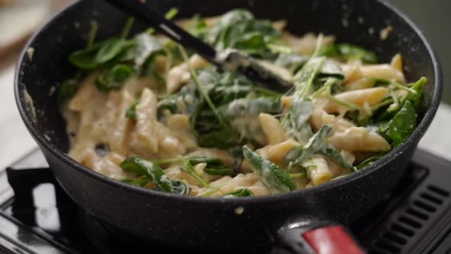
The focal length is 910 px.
Prompt: longest dimension the food in pan
(in inches)
Response: 9.3

